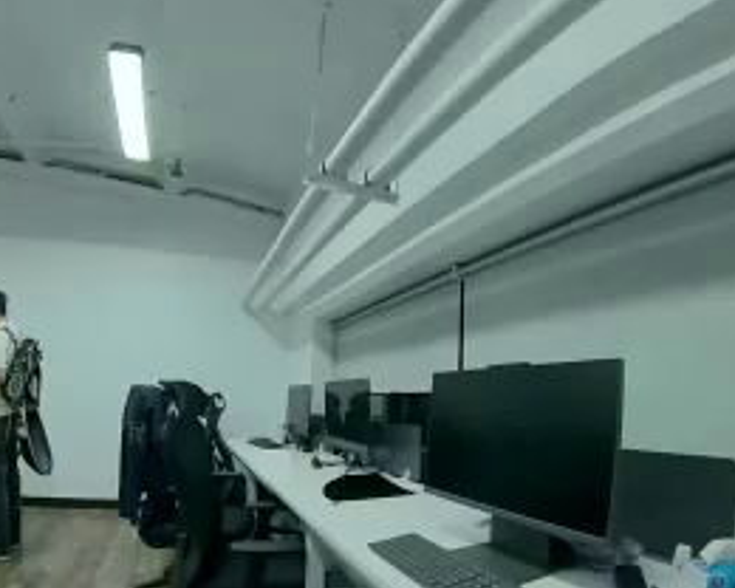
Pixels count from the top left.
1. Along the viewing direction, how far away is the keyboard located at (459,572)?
~0.72m
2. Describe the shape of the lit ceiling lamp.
The lit ceiling lamp is a long, narrow rectangle.
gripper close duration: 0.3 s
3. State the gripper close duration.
The gripper close duration is 0.3 s.
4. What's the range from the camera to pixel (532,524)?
~0.74m
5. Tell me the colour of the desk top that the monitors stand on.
The desk top is white.
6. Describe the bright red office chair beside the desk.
The office chair beside the desk is not red; it is black, with a dark garment next to its back.
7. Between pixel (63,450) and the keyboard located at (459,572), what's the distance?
~4.12m
